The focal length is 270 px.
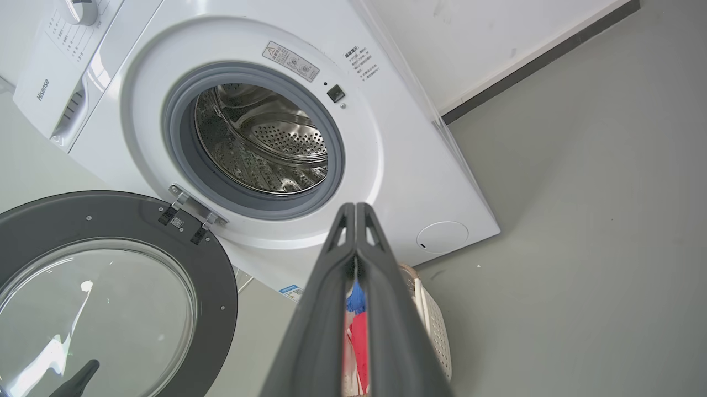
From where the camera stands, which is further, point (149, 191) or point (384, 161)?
point (149, 191)

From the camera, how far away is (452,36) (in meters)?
0.870

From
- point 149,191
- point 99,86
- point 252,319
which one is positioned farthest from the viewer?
point 252,319

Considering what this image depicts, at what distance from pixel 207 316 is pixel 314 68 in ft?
1.727

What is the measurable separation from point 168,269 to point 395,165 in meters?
0.481

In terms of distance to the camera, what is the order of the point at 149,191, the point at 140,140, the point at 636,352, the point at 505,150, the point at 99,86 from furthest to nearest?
the point at 505,150 > the point at 149,191 > the point at 140,140 > the point at 99,86 > the point at 636,352

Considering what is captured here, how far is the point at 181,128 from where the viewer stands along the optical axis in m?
0.501

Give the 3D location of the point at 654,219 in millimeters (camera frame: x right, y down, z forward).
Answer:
(538, 41, 453)

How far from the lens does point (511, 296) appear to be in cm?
53.3

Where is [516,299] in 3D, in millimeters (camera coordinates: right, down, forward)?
(325, 203, 524)

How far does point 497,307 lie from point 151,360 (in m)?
0.665

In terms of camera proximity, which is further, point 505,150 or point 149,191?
point 505,150

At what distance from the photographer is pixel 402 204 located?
1.829ft

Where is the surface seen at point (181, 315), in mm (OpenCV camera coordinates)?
(-334, 238, 532)

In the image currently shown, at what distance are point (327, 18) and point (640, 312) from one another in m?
0.632

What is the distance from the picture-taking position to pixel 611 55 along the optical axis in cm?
74.4

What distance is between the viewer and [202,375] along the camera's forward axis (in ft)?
1.741

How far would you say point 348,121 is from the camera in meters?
0.466

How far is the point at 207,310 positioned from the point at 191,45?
0.494 meters

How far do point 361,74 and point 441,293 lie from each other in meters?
0.512

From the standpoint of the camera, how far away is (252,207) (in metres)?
0.626

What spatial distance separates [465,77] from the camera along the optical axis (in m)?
0.946

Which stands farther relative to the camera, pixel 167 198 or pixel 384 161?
pixel 167 198
